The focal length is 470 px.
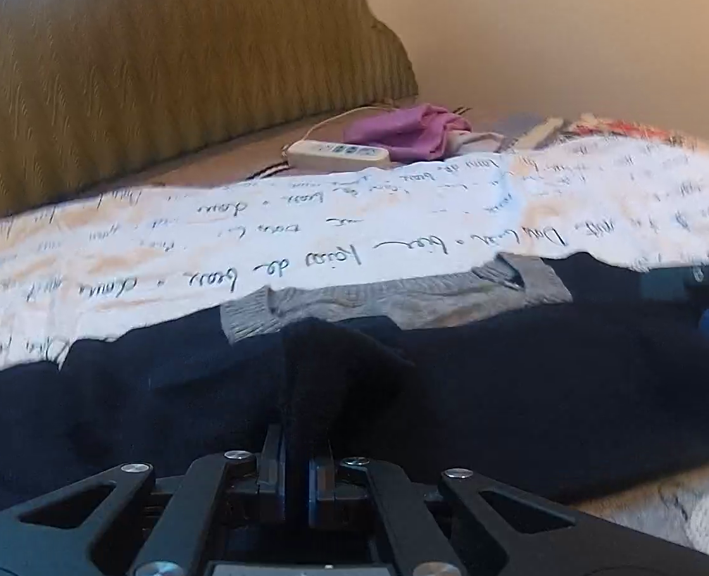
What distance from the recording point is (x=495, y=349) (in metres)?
0.20

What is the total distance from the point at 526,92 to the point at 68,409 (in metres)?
1.99

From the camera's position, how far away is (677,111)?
4.776ft

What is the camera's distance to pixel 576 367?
0.18 metres

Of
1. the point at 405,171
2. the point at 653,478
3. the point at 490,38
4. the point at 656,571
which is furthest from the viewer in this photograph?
the point at 490,38

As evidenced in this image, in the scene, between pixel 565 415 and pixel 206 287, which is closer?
pixel 565 415

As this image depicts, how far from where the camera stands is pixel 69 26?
665 millimetres

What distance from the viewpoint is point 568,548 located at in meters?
0.06

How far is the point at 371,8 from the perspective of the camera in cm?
159.5

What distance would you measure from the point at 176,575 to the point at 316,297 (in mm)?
212

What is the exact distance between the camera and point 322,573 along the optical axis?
0.06 meters

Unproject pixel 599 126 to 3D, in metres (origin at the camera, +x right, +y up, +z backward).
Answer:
(0.618, 0.408, -1.022)

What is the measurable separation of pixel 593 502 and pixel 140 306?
0.26 meters

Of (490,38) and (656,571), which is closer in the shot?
(656,571)

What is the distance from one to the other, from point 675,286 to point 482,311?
0.13 m

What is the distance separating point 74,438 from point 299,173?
64.0 cm

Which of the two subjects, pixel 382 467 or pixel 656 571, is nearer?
pixel 656 571

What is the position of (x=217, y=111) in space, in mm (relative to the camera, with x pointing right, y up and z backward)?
(-315, 426, -1039)

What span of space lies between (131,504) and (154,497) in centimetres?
1.0

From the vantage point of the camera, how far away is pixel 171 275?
30.2 cm

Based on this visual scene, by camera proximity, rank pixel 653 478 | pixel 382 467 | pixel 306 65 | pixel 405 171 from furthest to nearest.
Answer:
pixel 306 65 → pixel 405 171 → pixel 653 478 → pixel 382 467

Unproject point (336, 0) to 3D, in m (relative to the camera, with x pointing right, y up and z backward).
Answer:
(-0.032, 0.955, -1.357)

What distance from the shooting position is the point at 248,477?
10.0 cm
